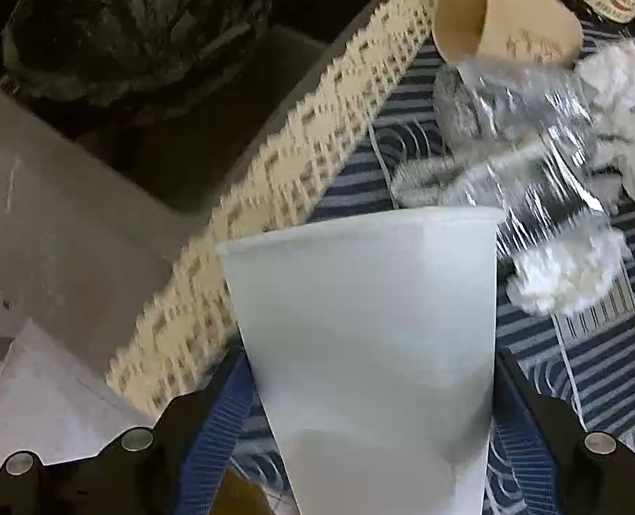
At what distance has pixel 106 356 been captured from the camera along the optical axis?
0.18 m

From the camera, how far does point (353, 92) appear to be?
230mm

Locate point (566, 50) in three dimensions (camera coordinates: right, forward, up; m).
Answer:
(0.154, 0.220, 0.133)

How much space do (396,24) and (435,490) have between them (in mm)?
261

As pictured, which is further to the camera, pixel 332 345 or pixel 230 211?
pixel 230 211

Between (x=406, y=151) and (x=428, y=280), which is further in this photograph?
(x=406, y=151)

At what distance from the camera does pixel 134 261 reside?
0.20 metres

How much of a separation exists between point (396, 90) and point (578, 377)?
0.656 feet

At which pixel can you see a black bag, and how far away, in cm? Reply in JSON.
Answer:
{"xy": [138, 9], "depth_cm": 40.7}

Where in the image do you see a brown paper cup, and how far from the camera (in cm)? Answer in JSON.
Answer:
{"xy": [502, 16], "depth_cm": 20.8}

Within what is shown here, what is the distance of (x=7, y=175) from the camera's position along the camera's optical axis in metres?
0.20

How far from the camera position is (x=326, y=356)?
85 millimetres

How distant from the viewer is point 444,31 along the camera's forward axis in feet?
0.79

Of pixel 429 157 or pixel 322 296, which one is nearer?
pixel 322 296

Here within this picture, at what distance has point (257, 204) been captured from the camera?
20.8 cm

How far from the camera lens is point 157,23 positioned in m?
0.42

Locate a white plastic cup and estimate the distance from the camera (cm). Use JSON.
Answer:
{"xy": [371, 382], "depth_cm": 8.2}

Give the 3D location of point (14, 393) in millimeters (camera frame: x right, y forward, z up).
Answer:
(-824, 917, -361)

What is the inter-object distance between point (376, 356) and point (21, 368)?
47.49 inches
